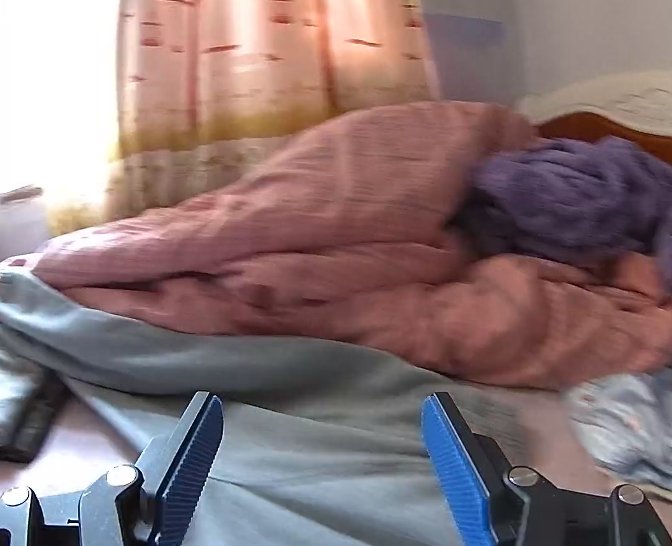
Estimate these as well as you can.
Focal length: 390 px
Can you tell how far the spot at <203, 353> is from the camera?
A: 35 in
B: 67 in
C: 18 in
C

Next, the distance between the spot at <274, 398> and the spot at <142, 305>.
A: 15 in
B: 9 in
B

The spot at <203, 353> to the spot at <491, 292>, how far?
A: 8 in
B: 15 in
B

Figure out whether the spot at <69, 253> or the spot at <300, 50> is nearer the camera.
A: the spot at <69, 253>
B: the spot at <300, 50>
A

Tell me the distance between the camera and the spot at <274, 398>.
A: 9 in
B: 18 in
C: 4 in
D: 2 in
B

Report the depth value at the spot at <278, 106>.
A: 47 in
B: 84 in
A

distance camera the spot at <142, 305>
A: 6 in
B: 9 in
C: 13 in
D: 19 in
D

